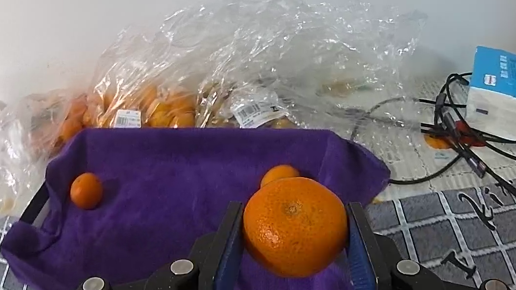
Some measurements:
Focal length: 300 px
If a claw at its widest opening fit the round mandarin near [295, 234] with no room to spare, could it pick up the blue-white box near [504, 94]?

No

Is a small cleared corner of the counter enough for the round mandarin near [295, 234] if it's enough for the blue-white box near [504, 94]?

Yes

Which half of the photo, left or right, would you crop off to get rid of the part of the purple cloth near [172, 192]?

Left

